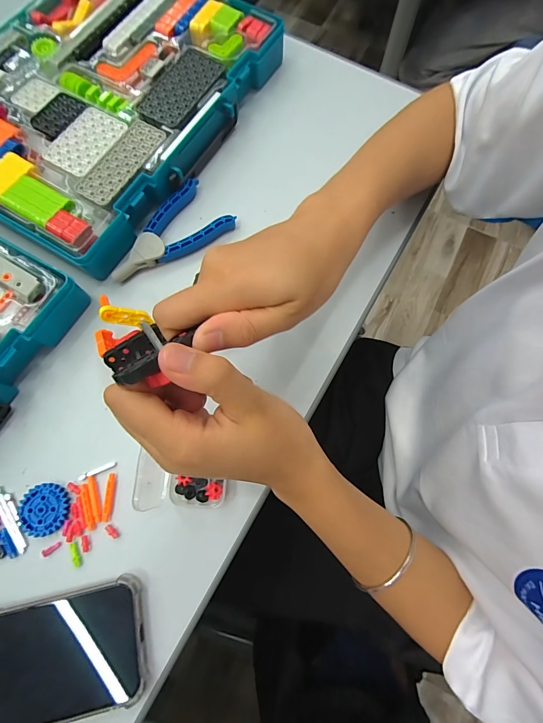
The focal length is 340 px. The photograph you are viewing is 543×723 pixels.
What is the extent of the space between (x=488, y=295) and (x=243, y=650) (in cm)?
92.4

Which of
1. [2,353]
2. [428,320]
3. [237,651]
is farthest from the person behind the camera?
[428,320]

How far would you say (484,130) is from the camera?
0.259 meters

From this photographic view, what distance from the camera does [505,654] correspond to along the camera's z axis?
217mm

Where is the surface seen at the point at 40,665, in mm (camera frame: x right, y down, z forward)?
(-167, 220, 256)

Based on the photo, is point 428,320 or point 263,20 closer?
point 263,20

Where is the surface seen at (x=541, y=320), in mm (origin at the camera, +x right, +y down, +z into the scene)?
(172, -26, 209)

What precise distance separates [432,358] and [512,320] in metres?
0.128

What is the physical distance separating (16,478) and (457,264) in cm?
115.9

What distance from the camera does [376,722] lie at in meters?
0.458

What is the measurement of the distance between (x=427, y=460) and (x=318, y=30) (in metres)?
1.656

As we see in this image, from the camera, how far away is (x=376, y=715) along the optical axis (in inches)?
18.54

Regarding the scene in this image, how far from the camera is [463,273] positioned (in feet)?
3.395

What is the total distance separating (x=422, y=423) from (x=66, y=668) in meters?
0.354

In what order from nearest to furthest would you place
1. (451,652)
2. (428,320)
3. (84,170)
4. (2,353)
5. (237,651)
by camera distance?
(451,652) < (2,353) < (84,170) < (237,651) < (428,320)

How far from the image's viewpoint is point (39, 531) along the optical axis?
283 millimetres

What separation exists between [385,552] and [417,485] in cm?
10.8

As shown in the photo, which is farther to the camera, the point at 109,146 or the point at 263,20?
the point at 263,20

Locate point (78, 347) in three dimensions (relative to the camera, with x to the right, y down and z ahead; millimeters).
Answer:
(-181, -14, 329)

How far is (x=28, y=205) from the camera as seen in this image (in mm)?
323

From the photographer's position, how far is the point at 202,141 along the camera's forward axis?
0.359 meters

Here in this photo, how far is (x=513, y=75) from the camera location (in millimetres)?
235
